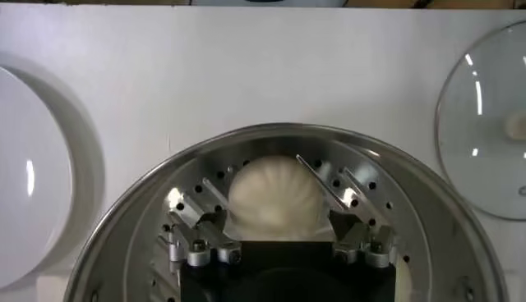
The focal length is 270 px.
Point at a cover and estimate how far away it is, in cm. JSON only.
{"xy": [485, 131], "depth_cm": 39.0}
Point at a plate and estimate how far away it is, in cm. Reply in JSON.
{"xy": [33, 206], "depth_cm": 36.8}
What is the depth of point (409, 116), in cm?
38.5
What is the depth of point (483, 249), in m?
0.18
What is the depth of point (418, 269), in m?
0.25
